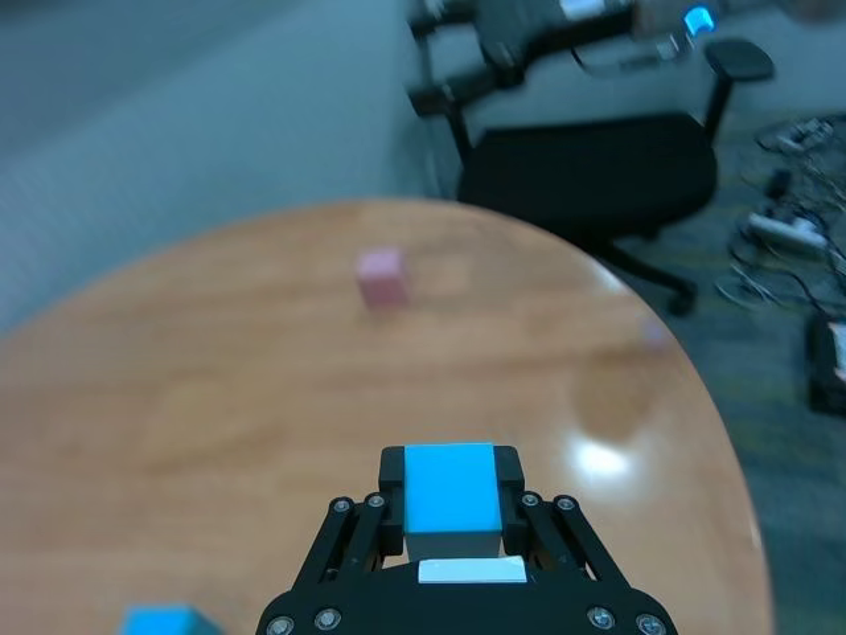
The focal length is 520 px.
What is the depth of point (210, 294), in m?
0.448
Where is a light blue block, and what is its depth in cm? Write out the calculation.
Position in the image: (454, 521)
Opposite edges: (407, 503), (498, 498)
Size in the image = √((498 - 407)² + (503 - 498)²) = 91 px
Real size ≈ 2.6 cm
Depth = focal length × real size / size in the image = 520 × 2.6 / 91 = 14.9 cm
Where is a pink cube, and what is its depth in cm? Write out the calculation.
Position in the image: (384, 283)
Opposite edges: (377, 251), (386, 305)
Size in the image = √((386 - 377)² + (305 - 251)²) = 55 px
Real size ≈ 4.1 cm
Depth = focal length × real size / size in the image = 520 × 4.1 / 55 = 38.8 cm
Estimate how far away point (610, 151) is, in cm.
115.2
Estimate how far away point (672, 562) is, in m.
0.217
